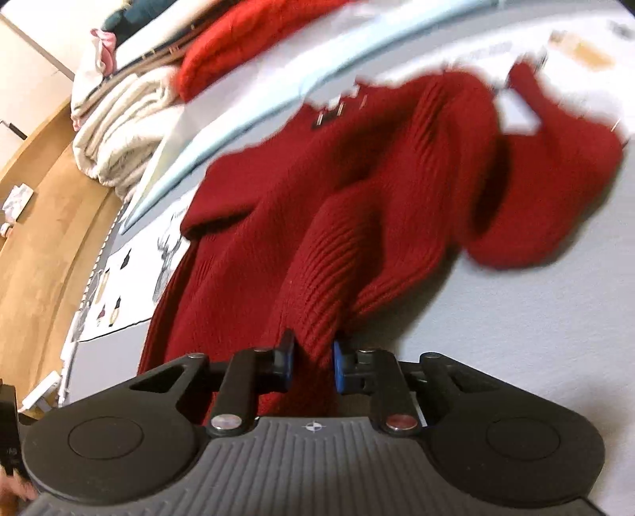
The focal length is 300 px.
Could you tell me how far apart pixel (381,473) and pixel (249,51) really are?
Answer:
Close to 83.7 cm.
How far from the camera would you say pixel (249,51) is?
Answer:
It's 60.6 cm away.
Estimate depth: pixel (464,371).
Answer:
I'd estimate 7.7 cm.
Need to know how much deeper pixel (134,186) is than pixel (117,139).
Answer:
by 19.5 cm
